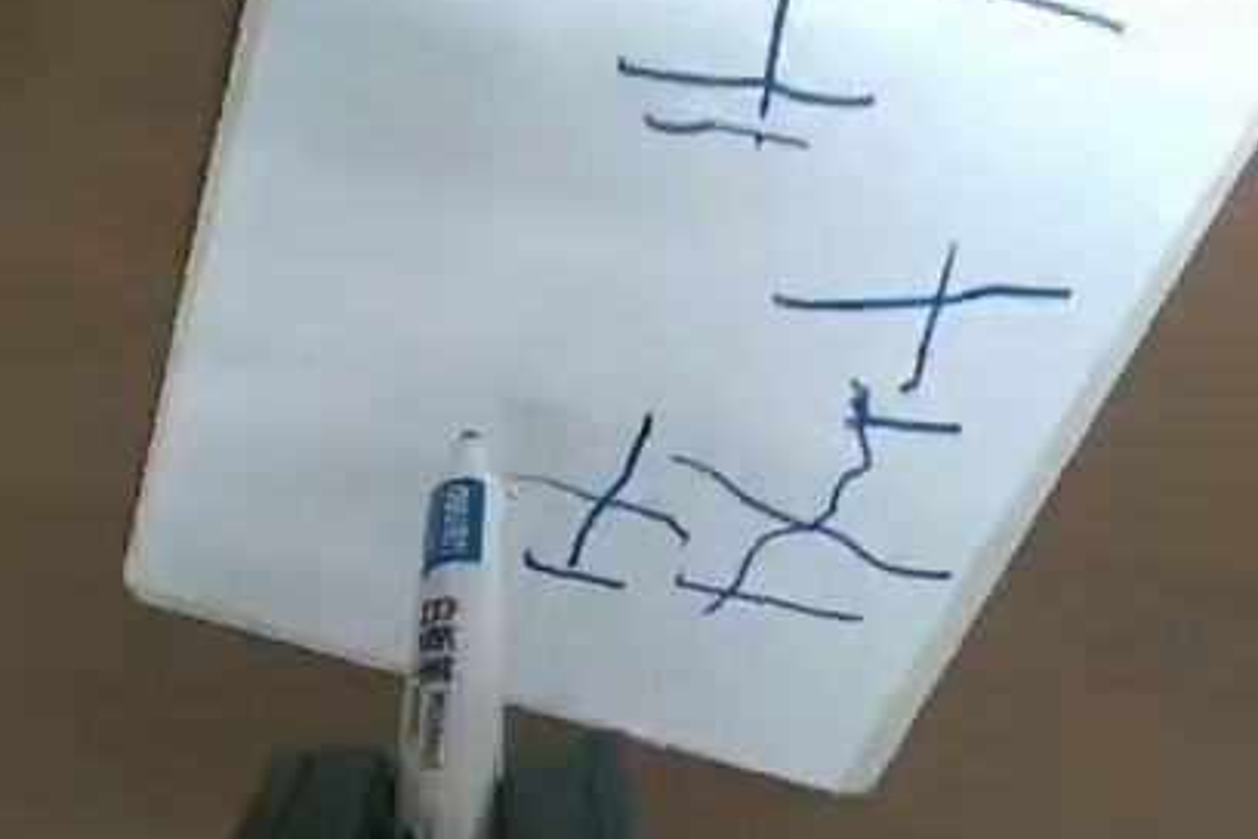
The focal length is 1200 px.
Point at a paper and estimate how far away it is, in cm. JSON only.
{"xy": [753, 81], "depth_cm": 26.0}
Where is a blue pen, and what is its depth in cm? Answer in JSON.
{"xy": [451, 707], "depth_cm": 14.9}
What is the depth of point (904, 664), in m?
0.328
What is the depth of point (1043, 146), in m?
0.264
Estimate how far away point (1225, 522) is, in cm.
30.6
